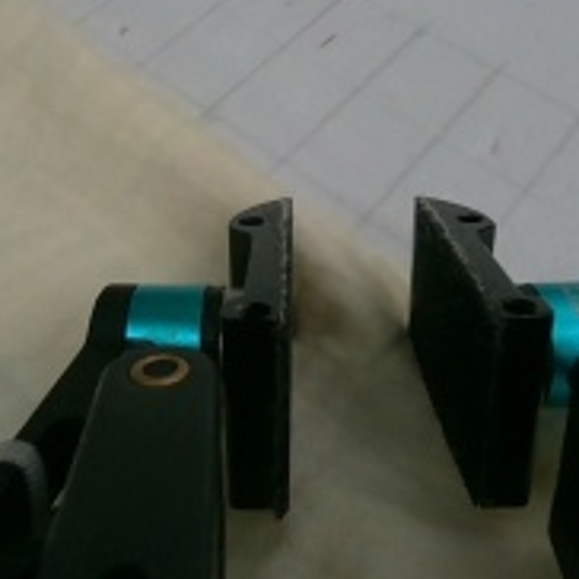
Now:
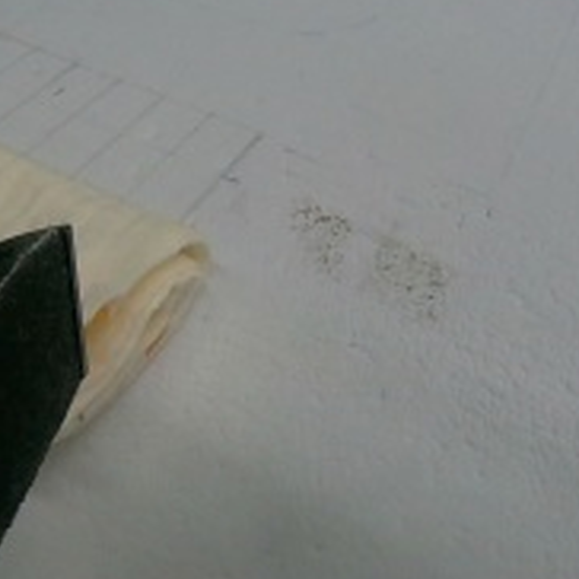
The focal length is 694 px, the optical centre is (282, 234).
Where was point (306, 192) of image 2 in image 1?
out of view
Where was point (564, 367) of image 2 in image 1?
out of view
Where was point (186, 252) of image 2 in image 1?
out of view
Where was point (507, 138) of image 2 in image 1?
out of view
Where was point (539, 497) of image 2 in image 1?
out of view
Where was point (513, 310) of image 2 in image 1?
out of view
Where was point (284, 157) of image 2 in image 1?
out of view
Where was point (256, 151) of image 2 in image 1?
out of view
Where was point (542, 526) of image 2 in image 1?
out of view
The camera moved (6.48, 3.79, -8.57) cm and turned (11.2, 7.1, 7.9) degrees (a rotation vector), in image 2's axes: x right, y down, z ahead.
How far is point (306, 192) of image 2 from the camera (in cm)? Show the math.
In image 1: out of view, so can't triangulate
Depth by eye ≈ 20.9 cm
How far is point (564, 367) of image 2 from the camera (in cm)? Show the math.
In image 1: out of view, so can't triangulate
Depth by eye ≈ 17.0 cm
